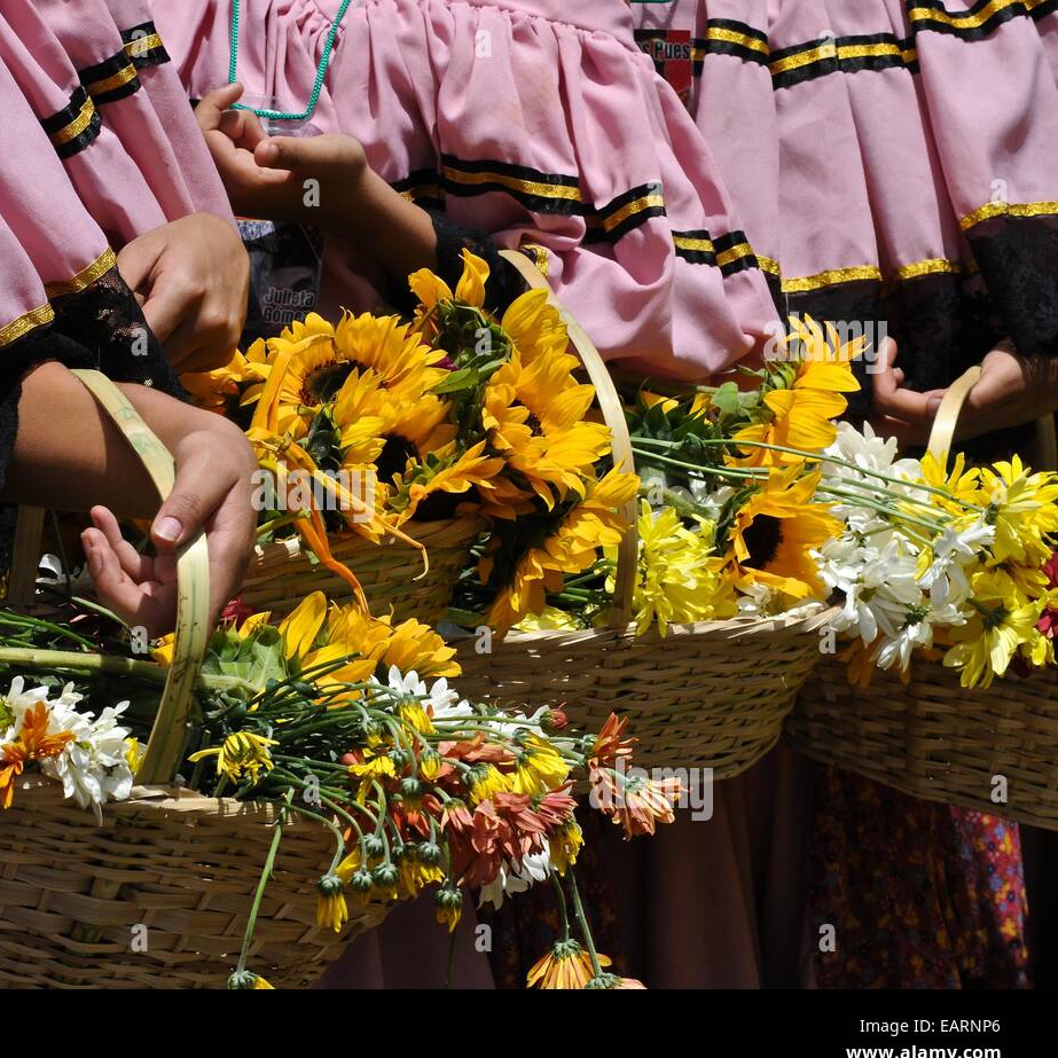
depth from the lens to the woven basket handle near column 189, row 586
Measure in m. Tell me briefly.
Roughly 1.24 m from the viewpoint.
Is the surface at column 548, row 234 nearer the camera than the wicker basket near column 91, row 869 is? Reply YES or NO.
NO
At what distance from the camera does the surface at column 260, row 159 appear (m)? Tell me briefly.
Around 1.64 m.
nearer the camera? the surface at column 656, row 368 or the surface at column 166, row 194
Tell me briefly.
The surface at column 166, row 194, it seems.
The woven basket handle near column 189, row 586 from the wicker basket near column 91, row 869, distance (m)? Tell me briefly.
Approximately 0.16 m.
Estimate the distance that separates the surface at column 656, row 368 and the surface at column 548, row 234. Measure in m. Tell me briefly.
approx 0.13 m
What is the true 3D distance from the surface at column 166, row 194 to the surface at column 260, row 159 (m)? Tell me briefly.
Around 0.09 m, point to point.
